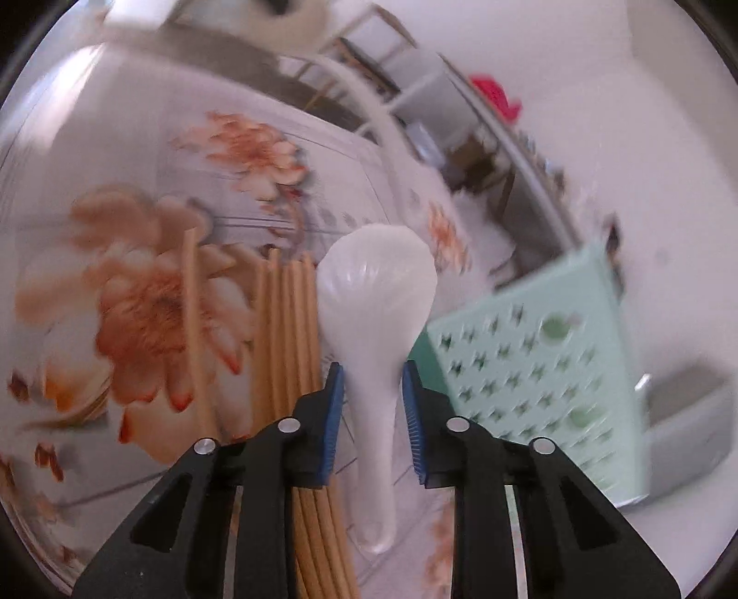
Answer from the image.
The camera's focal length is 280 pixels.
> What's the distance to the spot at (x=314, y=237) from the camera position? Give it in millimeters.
185mm.
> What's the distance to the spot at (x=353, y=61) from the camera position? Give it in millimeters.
951mm.
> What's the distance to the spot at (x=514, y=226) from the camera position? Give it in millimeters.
1849mm.
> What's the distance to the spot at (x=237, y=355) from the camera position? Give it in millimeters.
115mm.
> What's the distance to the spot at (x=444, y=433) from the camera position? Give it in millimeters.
79mm.
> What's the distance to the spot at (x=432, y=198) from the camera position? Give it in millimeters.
412mm.
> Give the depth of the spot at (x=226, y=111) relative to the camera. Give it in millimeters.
158mm.
